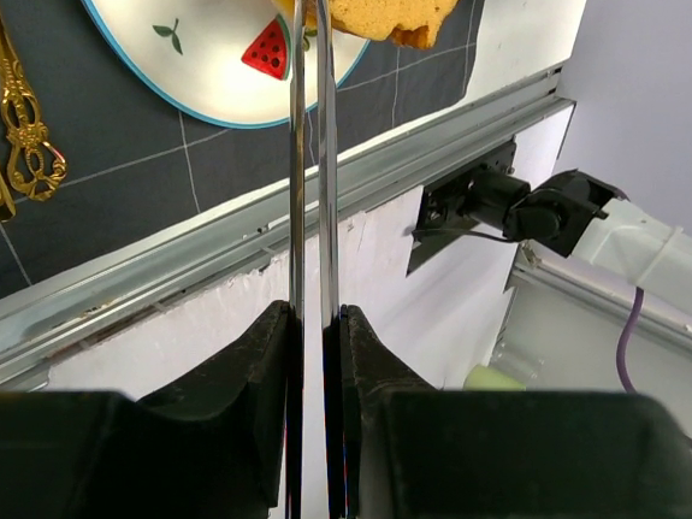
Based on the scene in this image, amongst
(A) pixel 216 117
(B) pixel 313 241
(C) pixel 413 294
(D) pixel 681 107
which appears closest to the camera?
(A) pixel 216 117

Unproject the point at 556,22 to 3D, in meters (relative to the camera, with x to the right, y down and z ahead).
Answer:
(0.253, -0.285, 0.569)

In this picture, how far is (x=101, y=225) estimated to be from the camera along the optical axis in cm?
24.9

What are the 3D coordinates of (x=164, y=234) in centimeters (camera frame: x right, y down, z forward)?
(-11.0, -1.5, 28.2)

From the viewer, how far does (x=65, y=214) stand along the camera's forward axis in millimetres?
232

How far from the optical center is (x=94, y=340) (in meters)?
0.28

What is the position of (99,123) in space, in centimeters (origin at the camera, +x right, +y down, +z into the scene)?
(-12.0, -6.6, 22.5)

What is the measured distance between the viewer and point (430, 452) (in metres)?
0.03

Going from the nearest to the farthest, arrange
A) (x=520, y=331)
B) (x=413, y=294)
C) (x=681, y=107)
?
1. (x=413, y=294)
2. (x=681, y=107)
3. (x=520, y=331)

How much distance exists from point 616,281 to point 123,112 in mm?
804

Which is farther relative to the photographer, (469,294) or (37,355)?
(469,294)

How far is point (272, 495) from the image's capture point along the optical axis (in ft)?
0.32

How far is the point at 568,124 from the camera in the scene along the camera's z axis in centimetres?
74.7

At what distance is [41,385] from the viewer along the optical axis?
0.26m

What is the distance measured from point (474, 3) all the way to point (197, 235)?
310 mm

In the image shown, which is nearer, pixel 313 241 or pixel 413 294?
pixel 313 241

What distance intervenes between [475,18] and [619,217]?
23.2cm

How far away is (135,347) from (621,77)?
0.72 metres

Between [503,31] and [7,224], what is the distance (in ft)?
1.54

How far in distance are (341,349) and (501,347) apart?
100.6cm

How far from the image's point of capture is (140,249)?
275 millimetres

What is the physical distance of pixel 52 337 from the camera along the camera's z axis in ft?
0.85
